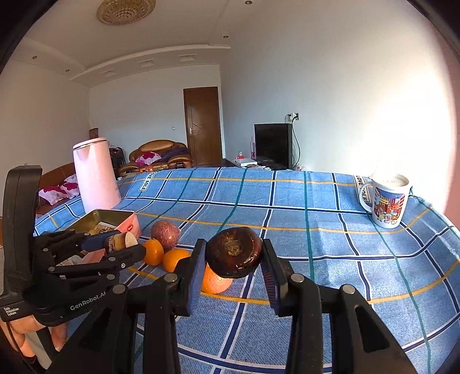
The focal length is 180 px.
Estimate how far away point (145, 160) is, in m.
3.171
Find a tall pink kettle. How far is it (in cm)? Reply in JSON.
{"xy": [99, 192], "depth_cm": 40.8}
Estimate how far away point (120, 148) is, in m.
3.577
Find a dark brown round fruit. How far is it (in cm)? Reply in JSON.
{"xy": [233, 251], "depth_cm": 10.5}
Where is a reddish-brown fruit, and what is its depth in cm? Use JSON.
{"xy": [165, 231], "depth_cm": 24.8}
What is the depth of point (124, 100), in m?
3.245
